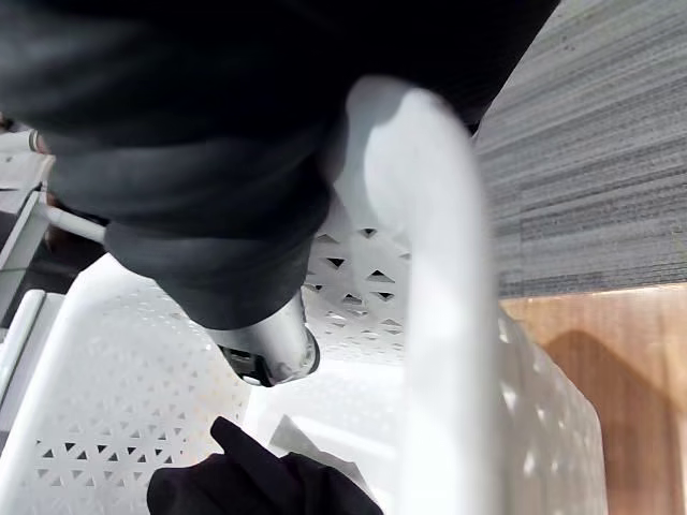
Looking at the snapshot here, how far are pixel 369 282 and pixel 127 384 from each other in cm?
20.2

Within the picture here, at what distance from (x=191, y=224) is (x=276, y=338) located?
6.4 cm

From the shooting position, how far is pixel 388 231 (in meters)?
0.073

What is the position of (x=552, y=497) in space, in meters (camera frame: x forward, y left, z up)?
(0.065, -0.044, -0.047)

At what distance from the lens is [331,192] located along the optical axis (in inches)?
2.64

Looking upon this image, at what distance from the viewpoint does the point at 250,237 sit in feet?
0.195

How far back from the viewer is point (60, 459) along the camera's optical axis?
194 mm

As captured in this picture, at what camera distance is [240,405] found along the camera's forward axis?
0.953 feet

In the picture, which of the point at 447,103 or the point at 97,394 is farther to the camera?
the point at 97,394

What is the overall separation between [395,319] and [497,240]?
646mm

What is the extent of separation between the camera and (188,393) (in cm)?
25.1

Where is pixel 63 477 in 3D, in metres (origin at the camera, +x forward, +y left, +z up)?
(0.197, 0.169, -0.131)

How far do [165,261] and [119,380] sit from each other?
0.205 metres

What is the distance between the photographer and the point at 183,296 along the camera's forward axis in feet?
0.257

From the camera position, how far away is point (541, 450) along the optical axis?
0.063 m

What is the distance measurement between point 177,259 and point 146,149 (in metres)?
0.024

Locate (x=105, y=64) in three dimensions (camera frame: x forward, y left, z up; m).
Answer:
(0.031, 0.022, 0.020)

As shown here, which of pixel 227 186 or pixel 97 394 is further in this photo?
pixel 97 394

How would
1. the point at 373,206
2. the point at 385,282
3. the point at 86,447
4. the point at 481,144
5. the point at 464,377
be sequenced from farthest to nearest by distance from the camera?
the point at 481,144
the point at 86,447
the point at 385,282
the point at 373,206
the point at 464,377

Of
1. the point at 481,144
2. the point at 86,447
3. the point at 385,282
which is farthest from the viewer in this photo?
the point at 481,144

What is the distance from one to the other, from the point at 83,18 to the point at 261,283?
5.9cm

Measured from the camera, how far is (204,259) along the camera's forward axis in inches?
2.46
